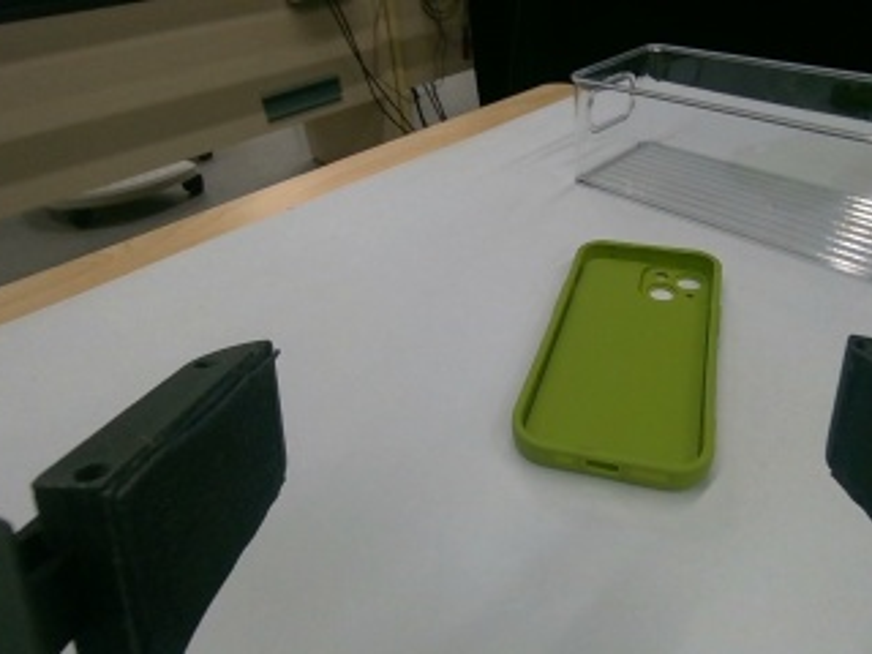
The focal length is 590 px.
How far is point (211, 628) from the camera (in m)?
0.18
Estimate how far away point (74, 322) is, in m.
0.32
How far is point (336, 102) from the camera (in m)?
1.51
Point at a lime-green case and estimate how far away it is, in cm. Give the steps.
Pixel: (614, 401)
Edge pixels: (537, 352), (716, 373)
Apparent size = √((716 - 537)² + (373 - 352)²) = 180 px
True size ≈ 7.6 cm
Depth = focal length · true size / apparent size = 590 · 7.6 / 180 = 24.9 cm
